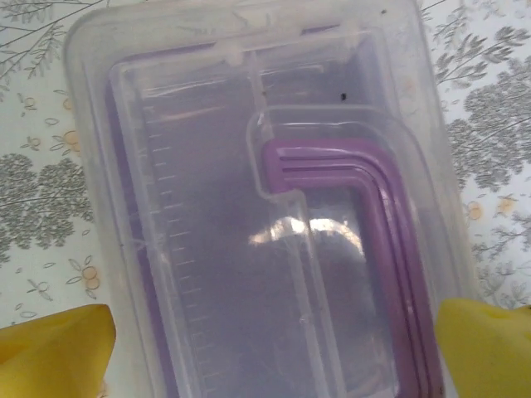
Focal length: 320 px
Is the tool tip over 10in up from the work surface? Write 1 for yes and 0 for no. 0
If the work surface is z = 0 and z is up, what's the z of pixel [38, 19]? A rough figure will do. approx. 0in
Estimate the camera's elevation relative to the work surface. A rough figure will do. approx. 9in
